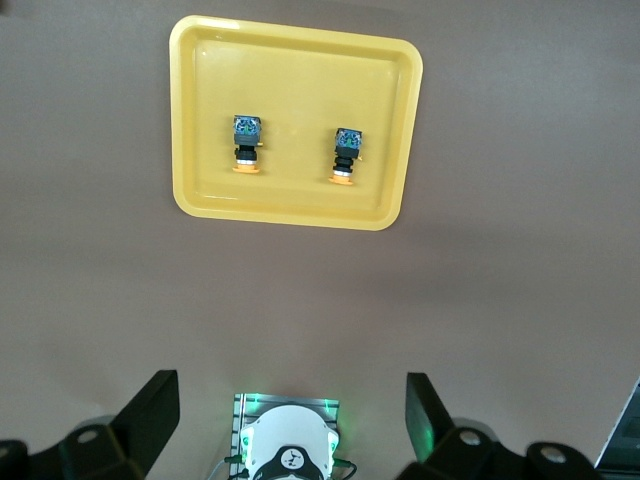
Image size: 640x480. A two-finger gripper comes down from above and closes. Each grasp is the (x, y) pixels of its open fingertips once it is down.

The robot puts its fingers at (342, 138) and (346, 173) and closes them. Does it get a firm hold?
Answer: No

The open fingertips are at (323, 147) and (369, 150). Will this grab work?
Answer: Yes

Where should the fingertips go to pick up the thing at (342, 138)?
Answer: [[327, 153], [362, 158]]

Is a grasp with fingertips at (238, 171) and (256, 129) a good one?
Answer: No

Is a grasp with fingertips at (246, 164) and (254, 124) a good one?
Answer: No

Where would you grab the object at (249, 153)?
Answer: [[229, 142], [270, 146]]

